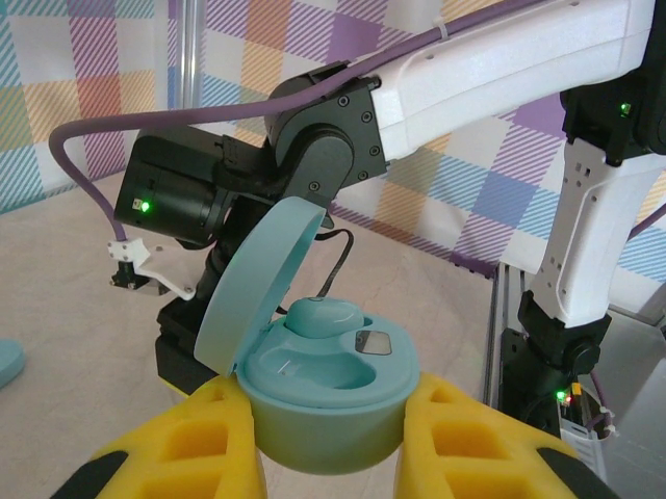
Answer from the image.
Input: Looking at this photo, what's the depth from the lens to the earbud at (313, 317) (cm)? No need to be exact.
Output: It's about 10 cm away.
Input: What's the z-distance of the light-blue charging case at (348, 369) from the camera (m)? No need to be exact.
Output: The camera is 0.09 m from the light-blue charging case at (348, 369).
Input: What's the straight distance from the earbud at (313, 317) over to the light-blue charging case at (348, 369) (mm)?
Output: roughly 16 mm
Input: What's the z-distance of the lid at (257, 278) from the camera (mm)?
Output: It's about 80 mm away.
